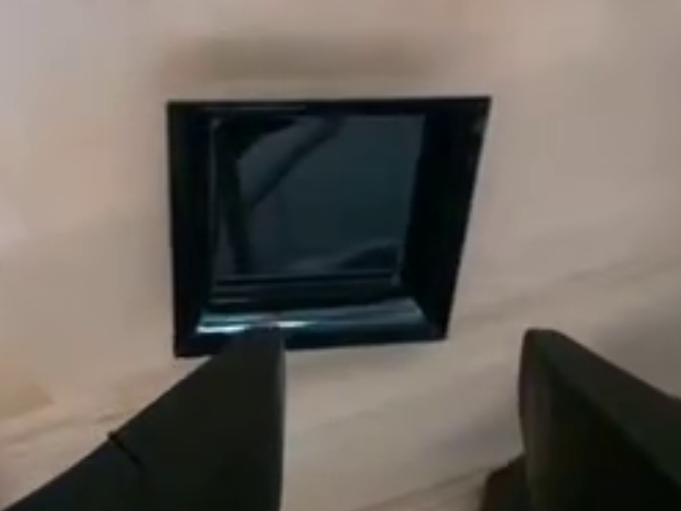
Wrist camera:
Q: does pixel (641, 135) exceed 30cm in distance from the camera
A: No
